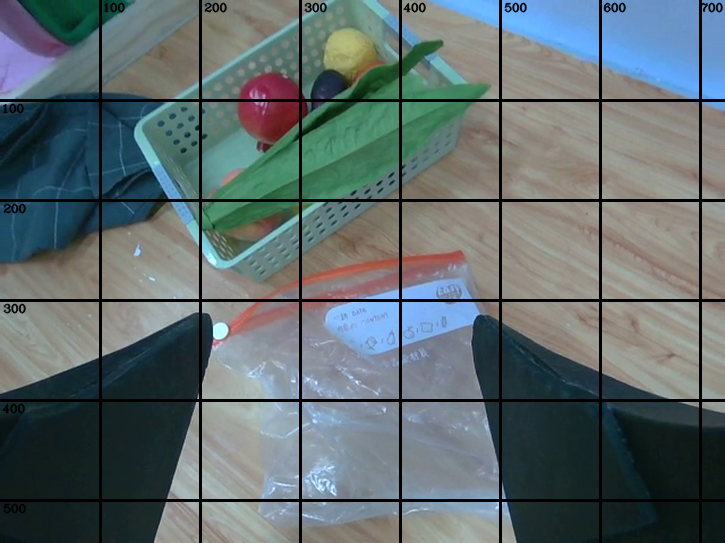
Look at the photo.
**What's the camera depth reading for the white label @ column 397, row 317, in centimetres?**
The white label @ column 397, row 317 sits about 38.9 centimetres away.

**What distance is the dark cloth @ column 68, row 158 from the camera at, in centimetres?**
The dark cloth @ column 68, row 158 sits about 52.3 centimetres away.

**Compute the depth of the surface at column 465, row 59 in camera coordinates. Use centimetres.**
53.9 centimetres.

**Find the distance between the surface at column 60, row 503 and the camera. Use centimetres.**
I'd estimate 7.5 centimetres.

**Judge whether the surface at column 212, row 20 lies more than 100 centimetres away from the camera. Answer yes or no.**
No

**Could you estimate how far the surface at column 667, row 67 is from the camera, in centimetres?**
Estimated at 48.7 centimetres.

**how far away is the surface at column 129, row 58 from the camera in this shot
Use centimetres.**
Depth: 60.9 centimetres.

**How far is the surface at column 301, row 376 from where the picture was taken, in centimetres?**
I'd say 37.9 centimetres.

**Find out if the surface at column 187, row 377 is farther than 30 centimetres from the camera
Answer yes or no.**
No

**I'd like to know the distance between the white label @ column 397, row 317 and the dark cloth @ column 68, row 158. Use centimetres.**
My estimate is 44.1 centimetres.

